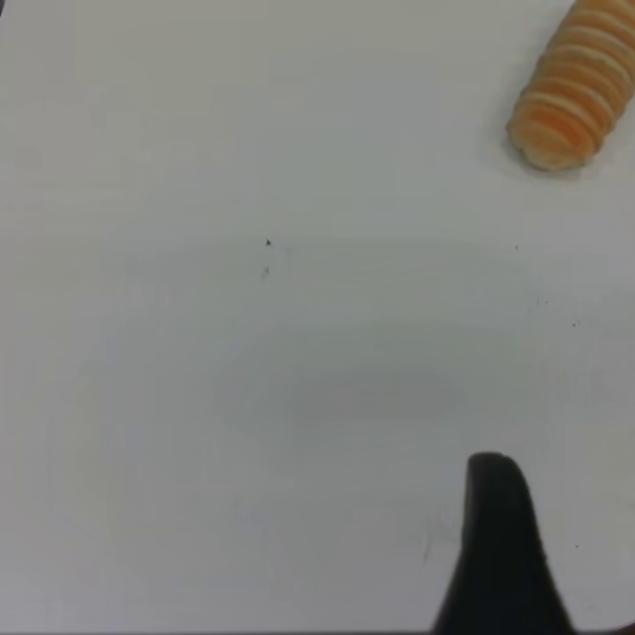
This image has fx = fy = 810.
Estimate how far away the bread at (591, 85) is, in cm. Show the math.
Physical size ≈ 6.2 cm
Opposite edges: (541, 58), (626, 104)
Size in pixels = sqrt((626 - 541)^2 + (104 - 58)^2) = 97 px
Depth = focal length * physical size / size in pixels = 810 * 6.2 / 97 = 51.8 cm
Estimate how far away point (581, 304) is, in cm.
48.0
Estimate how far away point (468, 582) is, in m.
0.092
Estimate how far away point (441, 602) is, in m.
0.088
